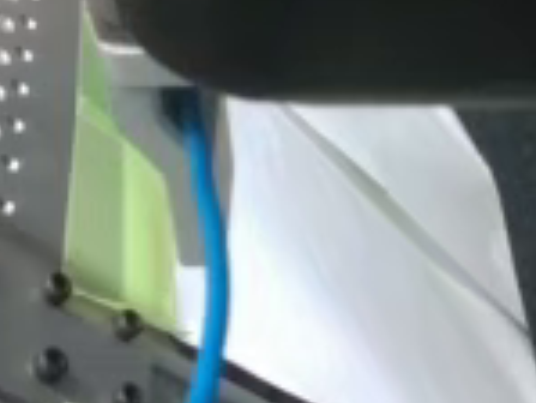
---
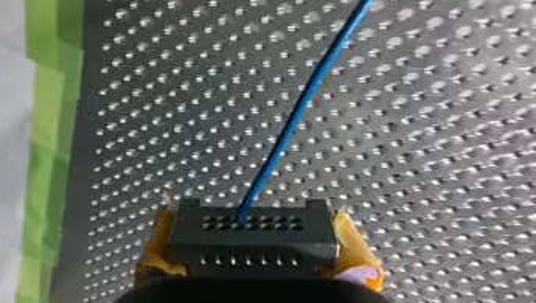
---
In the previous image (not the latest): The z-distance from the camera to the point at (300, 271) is 49 cm.
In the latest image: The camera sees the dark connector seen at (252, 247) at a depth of 12 cm.
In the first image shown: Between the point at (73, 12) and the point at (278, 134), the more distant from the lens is the point at (278, 134).
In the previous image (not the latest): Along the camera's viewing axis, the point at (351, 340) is 49 cm out.
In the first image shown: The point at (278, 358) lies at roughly 44 cm from the camera.
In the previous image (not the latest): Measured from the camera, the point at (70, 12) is 46 cm away.
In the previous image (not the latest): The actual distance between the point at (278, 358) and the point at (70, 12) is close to 17 cm.
